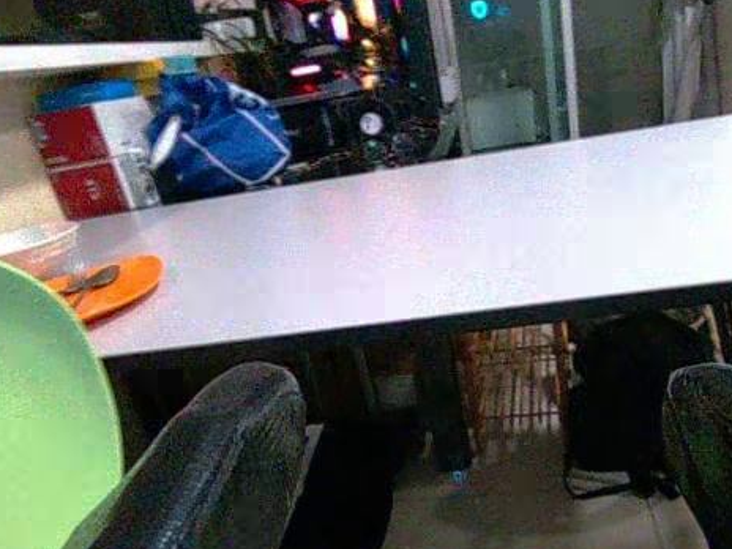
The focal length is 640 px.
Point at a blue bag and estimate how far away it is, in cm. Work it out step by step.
Position in the image: (220, 139)
Opposite edges: (149, 138), (283, 129)
Size in pixels = √((283 - 149)² + (138 - 129)²) = 134 px
True size ≈ 25.9 cm
Depth = focal length × true size / size in pixels = 640 × 25.9 / 134 = 123.7 cm
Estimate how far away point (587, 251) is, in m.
0.55
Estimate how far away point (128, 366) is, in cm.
54.4
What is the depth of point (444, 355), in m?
1.24
